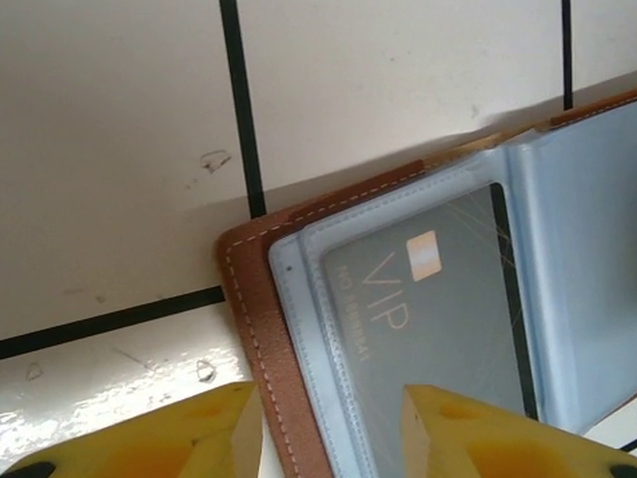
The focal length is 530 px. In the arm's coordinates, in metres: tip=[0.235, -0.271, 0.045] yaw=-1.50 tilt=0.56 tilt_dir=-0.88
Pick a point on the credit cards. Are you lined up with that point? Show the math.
Credit cards: pixel (433, 309)
Going straight down, the gripper lands at: (272, 351)
Offset right in the picture ≈ 0.041 m
Offset up in the picture ≈ 0.005 m
Picture right, in the arm's axes = (cos(yaw), sin(yaw)) = (cos(-1.50), sin(-1.50)) = (0.071, -0.997)
Picture up, in the arm's axes = (-sin(yaw), cos(yaw)) = (0.997, 0.071)
Move = offset right × picture right + offset up × picture up = 0.041 × (0.071, -0.997) + 0.005 × (0.997, 0.071) = (0.008, -0.041) m
Goal = tip + move = (0.235, -0.271) + (0.008, -0.041) = (0.243, -0.312) m
Distance to move = √(0.008² + (-0.041)²) = 0.042 m
Lined up (within 0.02 m)? 0.042 ≥ 0.02, so no
